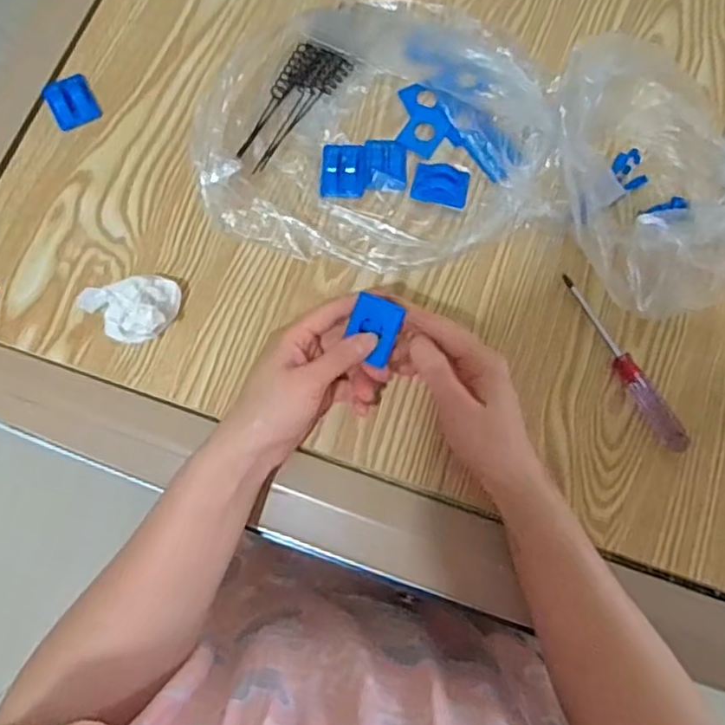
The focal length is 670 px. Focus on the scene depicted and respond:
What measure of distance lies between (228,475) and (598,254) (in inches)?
12.07

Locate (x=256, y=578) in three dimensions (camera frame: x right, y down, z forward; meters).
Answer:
(-0.089, 0.182, 0.588)

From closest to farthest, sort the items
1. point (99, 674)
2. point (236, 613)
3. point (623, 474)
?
1. point (99, 674)
2. point (623, 474)
3. point (236, 613)

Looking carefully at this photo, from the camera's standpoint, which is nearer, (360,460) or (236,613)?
(360,460)

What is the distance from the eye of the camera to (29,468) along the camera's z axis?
1295 millimetres

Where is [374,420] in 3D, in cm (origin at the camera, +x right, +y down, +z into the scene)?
(0.9, 4.1, 49.3)

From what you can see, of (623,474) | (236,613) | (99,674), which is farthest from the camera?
(236,613)

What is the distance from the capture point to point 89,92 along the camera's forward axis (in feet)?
1.79

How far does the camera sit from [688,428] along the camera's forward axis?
493mm

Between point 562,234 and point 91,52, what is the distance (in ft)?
1.39

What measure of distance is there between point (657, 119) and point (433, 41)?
0.20m

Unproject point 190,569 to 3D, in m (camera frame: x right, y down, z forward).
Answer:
(-0.106, 0.127, 0.429)

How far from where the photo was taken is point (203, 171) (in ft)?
1.55

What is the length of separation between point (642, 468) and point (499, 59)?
332mm

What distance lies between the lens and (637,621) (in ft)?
1.35

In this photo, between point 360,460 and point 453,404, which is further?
point 360,460

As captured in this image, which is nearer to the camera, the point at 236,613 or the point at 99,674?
the point at 99,674

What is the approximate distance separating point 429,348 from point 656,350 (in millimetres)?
197

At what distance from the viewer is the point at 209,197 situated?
48.4cm

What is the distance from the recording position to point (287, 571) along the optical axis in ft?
1.97

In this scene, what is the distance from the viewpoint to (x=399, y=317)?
447 mm

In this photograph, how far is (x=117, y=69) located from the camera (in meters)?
0.56

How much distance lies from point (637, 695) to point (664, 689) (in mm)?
16
